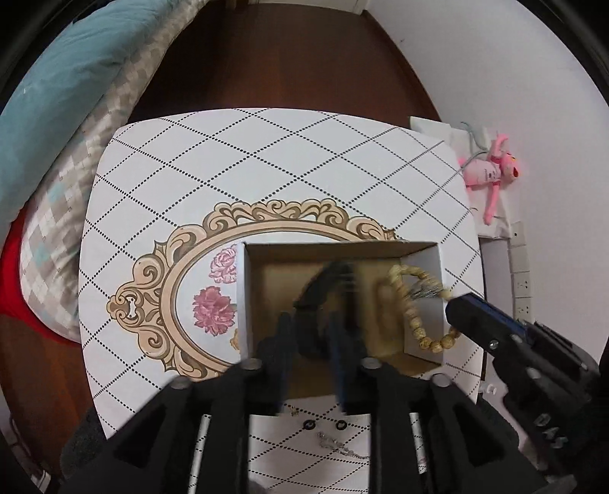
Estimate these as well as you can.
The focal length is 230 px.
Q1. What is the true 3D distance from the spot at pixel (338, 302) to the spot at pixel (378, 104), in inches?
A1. 40.6

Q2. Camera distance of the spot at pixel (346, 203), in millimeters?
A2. 258

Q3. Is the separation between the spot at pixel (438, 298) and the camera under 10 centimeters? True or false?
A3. False.

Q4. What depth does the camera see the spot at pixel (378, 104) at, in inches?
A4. 34.1

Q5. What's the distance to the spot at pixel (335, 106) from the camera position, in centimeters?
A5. 81.8

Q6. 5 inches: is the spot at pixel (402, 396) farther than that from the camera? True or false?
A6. False.

